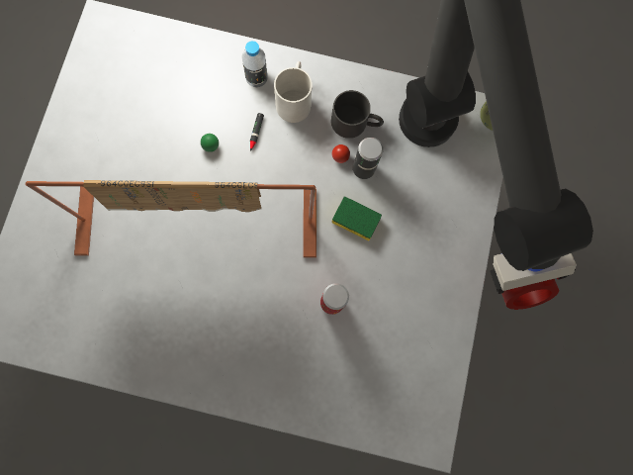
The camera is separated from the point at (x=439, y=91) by 1.16 meters.
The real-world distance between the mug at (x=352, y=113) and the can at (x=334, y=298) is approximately 0.48 meters.
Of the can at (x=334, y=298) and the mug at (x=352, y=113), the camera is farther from the mug.
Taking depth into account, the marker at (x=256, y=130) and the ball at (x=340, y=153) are 0.21 meters apart.
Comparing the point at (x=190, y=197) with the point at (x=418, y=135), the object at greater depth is the point at (x=418, y=135).
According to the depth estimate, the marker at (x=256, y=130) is 1.32 meters from the camera.
